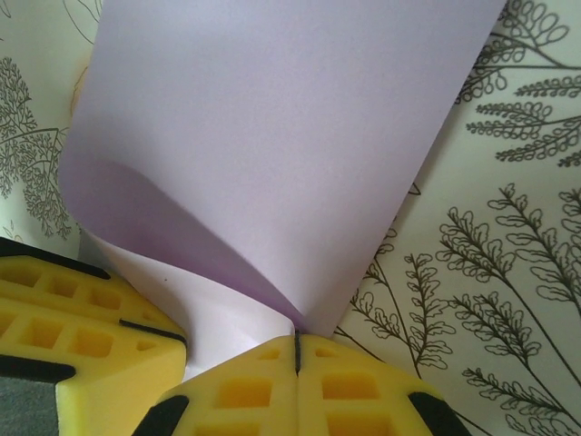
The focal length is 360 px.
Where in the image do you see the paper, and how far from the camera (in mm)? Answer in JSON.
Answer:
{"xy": [272, 136], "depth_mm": 83}

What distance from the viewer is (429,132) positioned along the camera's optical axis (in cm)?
6.8

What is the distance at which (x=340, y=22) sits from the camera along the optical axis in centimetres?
7.1

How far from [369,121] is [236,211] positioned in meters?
0.04

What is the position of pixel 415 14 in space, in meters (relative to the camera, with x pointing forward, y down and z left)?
(0.064, -0.037, -0.022)

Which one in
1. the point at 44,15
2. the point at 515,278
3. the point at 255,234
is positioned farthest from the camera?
the point at 44,15

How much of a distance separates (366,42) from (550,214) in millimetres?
47

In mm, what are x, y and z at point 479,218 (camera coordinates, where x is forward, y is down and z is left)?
(67, 0, -35)

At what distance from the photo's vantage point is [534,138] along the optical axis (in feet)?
0.20

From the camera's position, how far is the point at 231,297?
97 millimetres

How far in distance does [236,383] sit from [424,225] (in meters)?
0.05

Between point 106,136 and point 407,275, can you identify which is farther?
point 106,136

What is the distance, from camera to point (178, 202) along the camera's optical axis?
100 mm

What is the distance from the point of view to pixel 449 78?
0.210 feet

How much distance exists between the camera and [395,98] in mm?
69

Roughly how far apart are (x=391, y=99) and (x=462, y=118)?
1.4 centimetres

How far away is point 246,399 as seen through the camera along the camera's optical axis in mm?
72

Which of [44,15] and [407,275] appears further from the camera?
[44,15]
